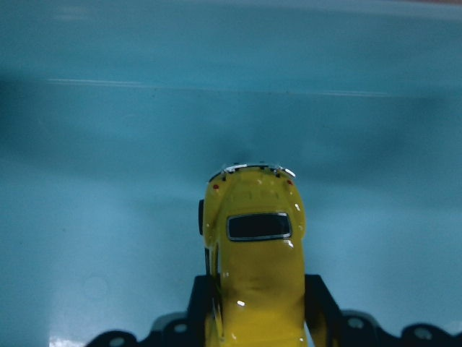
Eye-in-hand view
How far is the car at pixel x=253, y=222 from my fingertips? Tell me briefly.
The gap from the gripper tips to the car at pixel x=253, y=222 is around 0.045m.

